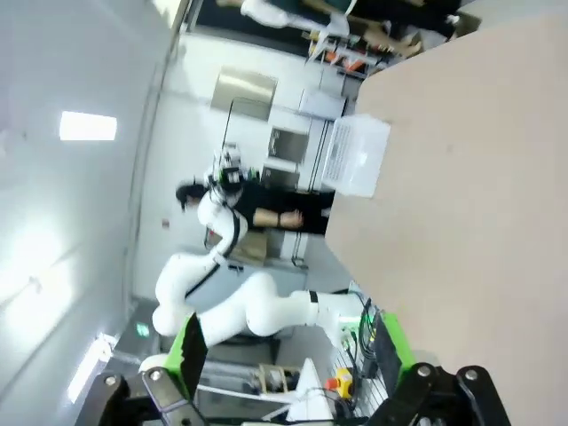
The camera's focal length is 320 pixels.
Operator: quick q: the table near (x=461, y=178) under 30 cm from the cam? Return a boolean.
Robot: False
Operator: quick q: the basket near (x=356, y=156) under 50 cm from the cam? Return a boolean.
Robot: False
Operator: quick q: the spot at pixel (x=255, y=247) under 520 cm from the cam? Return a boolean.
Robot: True
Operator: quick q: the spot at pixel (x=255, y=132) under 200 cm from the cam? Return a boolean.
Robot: False
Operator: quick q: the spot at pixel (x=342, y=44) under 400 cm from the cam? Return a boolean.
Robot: True
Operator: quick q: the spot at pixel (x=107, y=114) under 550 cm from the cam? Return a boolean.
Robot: True
